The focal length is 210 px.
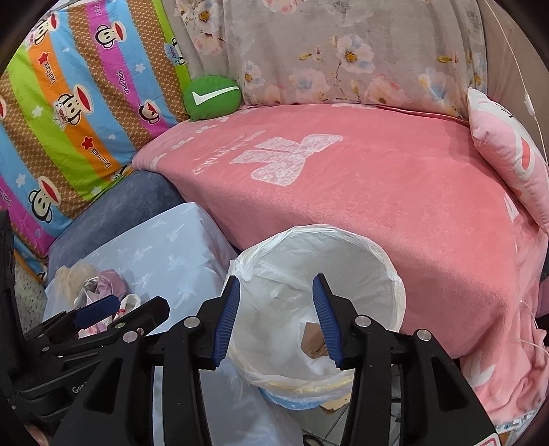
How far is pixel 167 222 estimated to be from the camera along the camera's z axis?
1.559ft

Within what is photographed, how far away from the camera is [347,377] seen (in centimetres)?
17.5

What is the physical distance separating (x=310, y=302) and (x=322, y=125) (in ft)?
1.721

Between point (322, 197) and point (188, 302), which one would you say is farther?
point (322, 197)

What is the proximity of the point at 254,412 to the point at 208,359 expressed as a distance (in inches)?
7.38

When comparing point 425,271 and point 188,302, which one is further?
point 188,302

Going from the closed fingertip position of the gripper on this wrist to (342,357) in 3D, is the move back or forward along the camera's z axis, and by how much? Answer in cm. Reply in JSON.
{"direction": "back", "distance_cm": 6.2}

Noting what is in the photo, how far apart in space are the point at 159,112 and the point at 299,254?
44.69 inches

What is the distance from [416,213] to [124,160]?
4.117ft

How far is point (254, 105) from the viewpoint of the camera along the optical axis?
1.086 metres

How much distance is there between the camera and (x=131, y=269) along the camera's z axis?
37.7 cm

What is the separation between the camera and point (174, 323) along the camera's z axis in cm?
27.4

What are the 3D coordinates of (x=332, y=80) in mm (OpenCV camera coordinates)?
(241, -640, 721)

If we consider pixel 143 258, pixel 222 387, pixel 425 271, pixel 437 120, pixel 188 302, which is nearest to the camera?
pixel 222 387

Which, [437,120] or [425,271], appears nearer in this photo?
[425,271]

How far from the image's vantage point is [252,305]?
0.336 metres

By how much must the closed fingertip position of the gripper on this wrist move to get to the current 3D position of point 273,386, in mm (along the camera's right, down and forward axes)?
(-3, 130, 53)

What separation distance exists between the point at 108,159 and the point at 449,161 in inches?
53.04

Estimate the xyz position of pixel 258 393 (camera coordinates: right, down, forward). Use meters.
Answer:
(-0.021, 0.193, 0.196)

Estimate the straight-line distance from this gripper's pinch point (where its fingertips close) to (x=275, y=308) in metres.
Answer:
0.305

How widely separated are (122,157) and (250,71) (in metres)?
0.820

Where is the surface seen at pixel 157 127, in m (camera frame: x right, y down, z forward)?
(-0.670, -0.583, 0.962)

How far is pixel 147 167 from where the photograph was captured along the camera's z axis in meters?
0.817

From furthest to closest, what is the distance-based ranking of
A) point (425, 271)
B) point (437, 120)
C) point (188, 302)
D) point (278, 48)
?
1. point (278, 48)
2. point (437, 120)
3. point (188, 302)
4. point (425, 271)

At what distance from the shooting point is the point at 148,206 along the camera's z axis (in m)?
0.730

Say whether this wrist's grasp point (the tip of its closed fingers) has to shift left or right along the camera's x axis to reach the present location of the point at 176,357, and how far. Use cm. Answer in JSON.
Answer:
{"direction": "left", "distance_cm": 3.7}

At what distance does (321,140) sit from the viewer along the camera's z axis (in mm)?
523
